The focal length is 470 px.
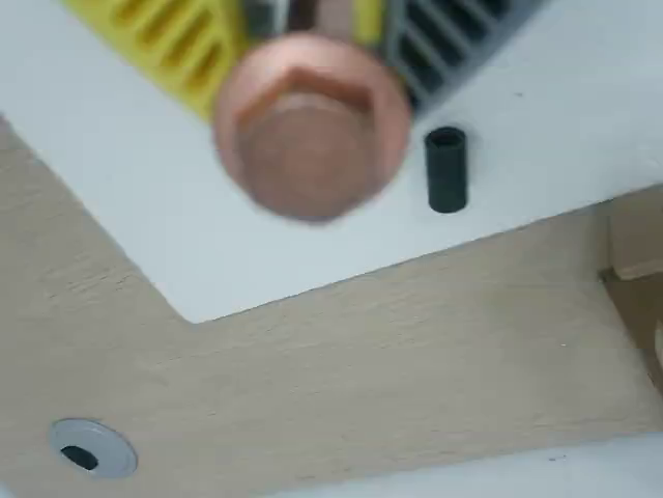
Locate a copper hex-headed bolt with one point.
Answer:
(311, 131)

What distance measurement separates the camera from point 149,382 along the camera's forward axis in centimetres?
37.6
